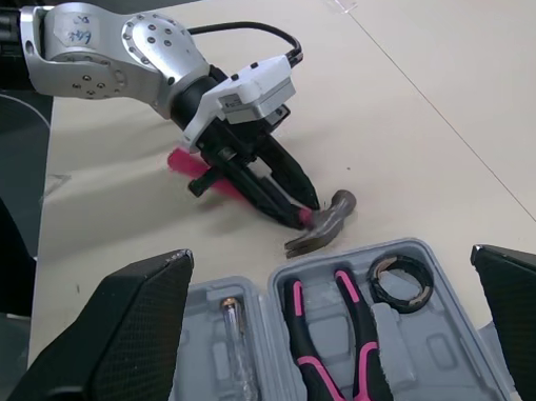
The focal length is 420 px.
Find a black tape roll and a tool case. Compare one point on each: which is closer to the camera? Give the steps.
Black tape roll: at (413, 267), depth ≈ 30.1 cm
Tool case: at (451, 383), depth ≈ 24.9 cm
Compare the depths: 24.9 < 30.1
Closer to the camera: tool case
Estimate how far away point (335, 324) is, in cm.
27.9
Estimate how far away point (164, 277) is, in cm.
8.4
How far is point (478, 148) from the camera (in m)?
0.407
